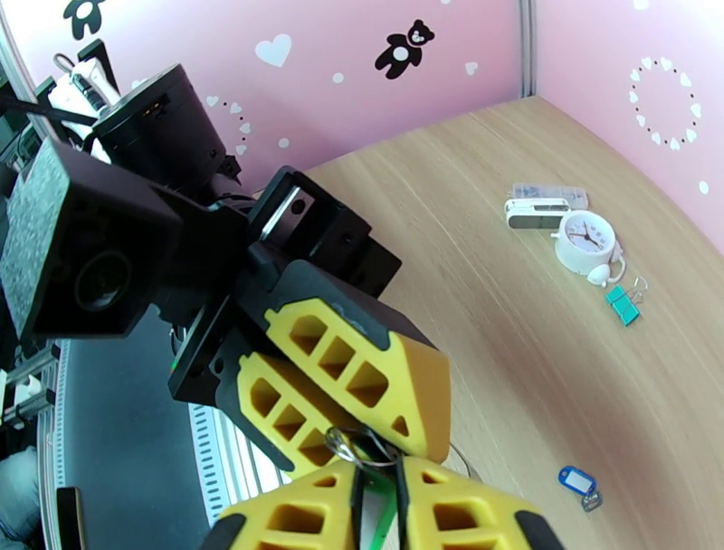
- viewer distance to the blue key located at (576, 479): 31.6 cm
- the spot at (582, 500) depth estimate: 30.1 cm
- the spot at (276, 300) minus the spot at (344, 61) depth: -52.6 cm
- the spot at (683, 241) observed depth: 45.8 cm
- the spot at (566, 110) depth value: 71.4 cm
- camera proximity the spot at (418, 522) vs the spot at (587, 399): The spot at (418, 522)
